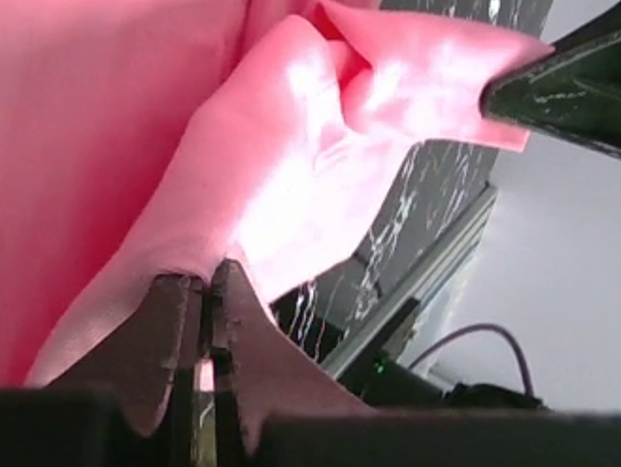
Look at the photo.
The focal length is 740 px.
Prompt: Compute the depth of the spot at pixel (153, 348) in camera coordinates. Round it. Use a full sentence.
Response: The photo places the spot at pixel (153, 348) at a depth of 0.09 meters.

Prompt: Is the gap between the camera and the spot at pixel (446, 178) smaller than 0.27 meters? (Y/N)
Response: N

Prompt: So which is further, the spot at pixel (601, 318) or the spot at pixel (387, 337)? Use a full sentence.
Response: Between the spot at pixel (601, 318) and the spot at pixel (387, 337), the one lying at greater depth is the spot at pixel (601, 318).

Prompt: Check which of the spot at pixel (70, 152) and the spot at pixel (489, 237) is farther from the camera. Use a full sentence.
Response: Of the pair the spot at pixel (70, 152) and the spot at pixel (489, 237), the one farther out is the spot at pixel (489, 237).

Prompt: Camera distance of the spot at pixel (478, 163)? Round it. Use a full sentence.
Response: Measured from the camera, the spot at pixel (478, 163) is 0.70 meters away.

